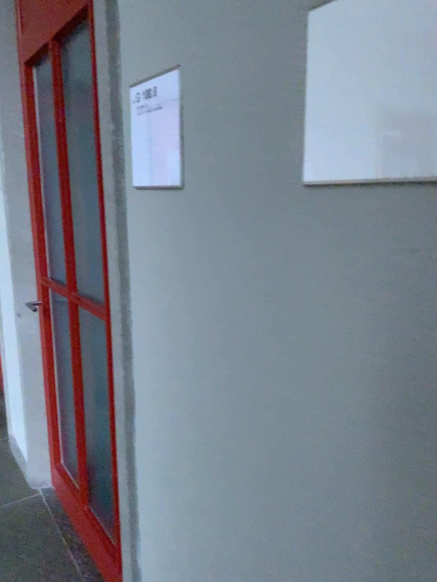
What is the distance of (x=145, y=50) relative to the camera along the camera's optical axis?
3.22 ft

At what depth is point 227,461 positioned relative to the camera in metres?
0.89

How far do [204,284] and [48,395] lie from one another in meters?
1.68

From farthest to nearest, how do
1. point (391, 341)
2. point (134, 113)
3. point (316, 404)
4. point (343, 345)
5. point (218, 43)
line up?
1. point (134, 113)
2. point (218, 43)
3. point (316, 404)
4. point (343, 345)
5. point (391, 341)

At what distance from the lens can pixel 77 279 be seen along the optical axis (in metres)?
2.02

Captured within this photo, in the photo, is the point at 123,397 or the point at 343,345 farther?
the point at 123,397

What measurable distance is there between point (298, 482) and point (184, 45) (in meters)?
0.75

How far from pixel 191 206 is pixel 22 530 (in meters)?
1.92

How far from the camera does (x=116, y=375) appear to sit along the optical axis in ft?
4.02

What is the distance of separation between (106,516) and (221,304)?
1.20 m

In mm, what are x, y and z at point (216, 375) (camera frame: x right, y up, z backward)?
(-2, -166, -886)

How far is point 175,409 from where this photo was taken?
1.04 metres

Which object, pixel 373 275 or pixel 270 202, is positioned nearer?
pixel 373 275

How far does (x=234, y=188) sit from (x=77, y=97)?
1957 mm

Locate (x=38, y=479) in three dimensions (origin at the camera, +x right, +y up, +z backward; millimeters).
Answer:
(-936, -1022, -2527)

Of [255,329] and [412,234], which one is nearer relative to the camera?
[412,234]

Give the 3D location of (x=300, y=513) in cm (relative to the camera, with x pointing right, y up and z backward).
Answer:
(12, -34, -72)

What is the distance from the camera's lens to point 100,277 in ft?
6.27

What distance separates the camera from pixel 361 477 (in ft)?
1.99

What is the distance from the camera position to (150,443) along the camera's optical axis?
1.16 metres

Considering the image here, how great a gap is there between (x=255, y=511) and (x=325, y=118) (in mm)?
639

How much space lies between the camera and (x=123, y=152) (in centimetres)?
110

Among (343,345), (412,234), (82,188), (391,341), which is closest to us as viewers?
(412,234)
